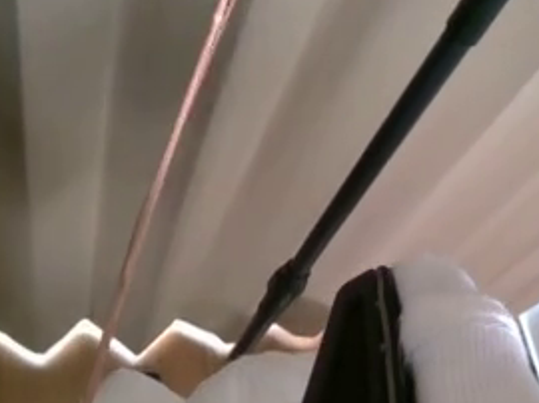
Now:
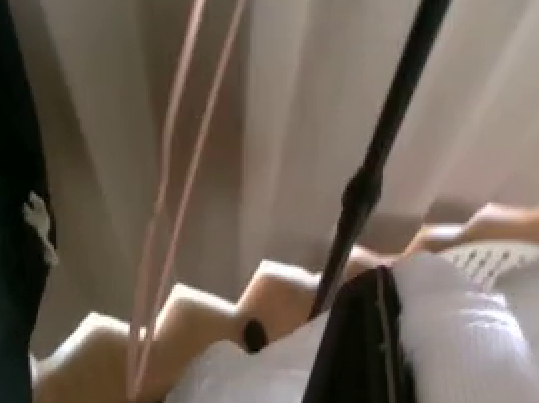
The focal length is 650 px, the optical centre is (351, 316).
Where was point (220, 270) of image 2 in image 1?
[132, 318]
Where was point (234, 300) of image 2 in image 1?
[138, 349]
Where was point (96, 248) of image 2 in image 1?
[11, 266]
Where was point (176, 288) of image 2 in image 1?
[82, 322]
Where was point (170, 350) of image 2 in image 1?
[61, 381]
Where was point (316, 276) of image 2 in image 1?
[228, 344]
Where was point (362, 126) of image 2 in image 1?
[304, 218]
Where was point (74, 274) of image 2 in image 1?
out of view
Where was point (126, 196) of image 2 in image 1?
[57, 224]
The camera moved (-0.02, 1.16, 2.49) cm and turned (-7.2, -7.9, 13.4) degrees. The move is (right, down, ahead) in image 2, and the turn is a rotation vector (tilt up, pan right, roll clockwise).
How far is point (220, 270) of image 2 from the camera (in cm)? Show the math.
Same point in image 1: (132, 318)
Lens distortion: small
Corrected for the turn = (132, 318) rotated by (7.2, 7.9, -13.4) degrees = (224, 277)
Disparity in y = 277 - 270 = 7 px, too small to triangulate
Estimated depth ≈ 132.2 cm
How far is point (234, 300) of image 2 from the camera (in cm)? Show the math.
Same point in image 1: (138, 349)
Lens distortion: small
Corrected for the turn = (138, 349) rotated by (7.2, 7.9, -13.4) degrees = (237, 305)
Disparity in y = 305 - 300 = 5 px, too small to triangulate
Estimated depth ≈ 144.3 cm
